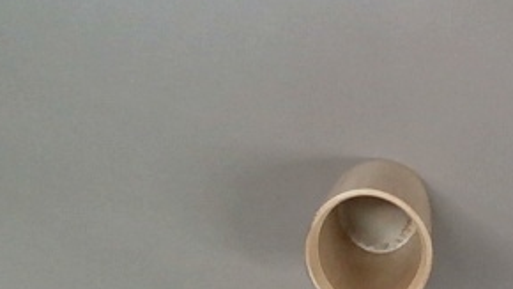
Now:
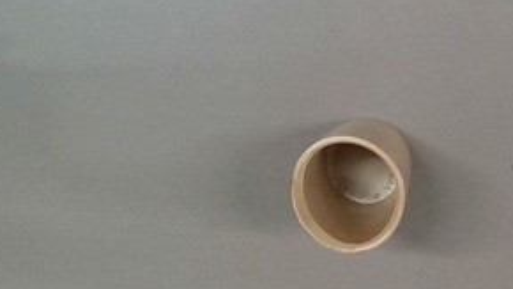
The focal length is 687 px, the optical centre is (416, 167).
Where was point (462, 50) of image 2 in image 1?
[509, 112]
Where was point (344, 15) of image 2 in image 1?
[392, 48]
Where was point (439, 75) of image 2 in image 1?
[479, 132]
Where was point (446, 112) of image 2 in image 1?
[478, 173]
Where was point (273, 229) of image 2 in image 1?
[265, 259]
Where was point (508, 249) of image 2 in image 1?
out of view
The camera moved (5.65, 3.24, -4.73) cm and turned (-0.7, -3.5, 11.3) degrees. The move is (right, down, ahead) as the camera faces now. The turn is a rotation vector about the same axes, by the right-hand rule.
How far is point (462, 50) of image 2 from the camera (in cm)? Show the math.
Same point in image 1: (509, 112)
Lens distortion: small
Without the rotation = (509, 112) rotated by (0.7, 3.5, -11.3) degrees = (538, 82)
Disparity in x = 538 - 462 = 76 px
Pixels from centre = 538 - 416 = 122 px
Depth = (focal length * move right - pixels from centre * move ahead) / disparity = (687 * 5.65 - 122 * (-4.73)) / 76 = (3881.55 - (-577.06)) / 76 = 4458.61 / 76 = 58.7 cm
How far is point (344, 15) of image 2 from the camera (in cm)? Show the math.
Same point in image 1: (392, 48)
Lens distortion: small
Without the rotation = (392, 48) rotated by (0.7, 3.5, -11.3) degrees = (410, 42)
Disparity in x = 410 - 344 = 66 px
Pixels from centre = 410 - 416 = -6 px
Depth = (focal length * move right - pixels from centre * move ahead) / disparity = (687 * 5.65 - (-6) * (-4.73)) / 66 = (3881.55 - 28.38) / 66 = 3853.17 / 66 = 58.4 cm
